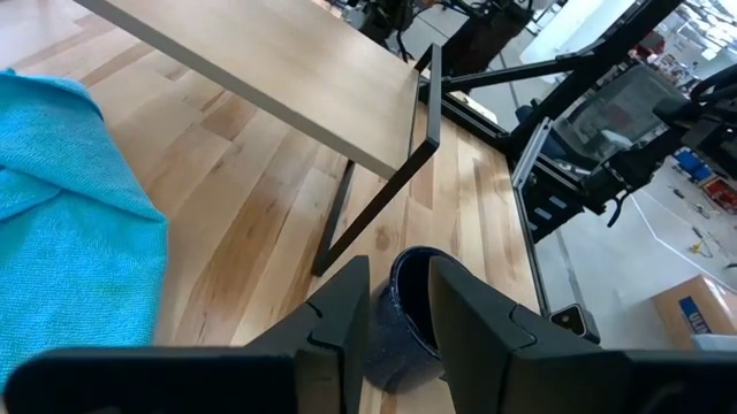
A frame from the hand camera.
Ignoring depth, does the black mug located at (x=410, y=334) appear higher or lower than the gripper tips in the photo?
lower
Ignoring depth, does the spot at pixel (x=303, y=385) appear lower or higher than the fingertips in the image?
lower
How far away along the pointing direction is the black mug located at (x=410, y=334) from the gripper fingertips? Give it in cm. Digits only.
11.5
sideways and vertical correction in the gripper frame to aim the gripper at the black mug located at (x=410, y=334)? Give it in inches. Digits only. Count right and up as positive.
(+0.7, -4.4)
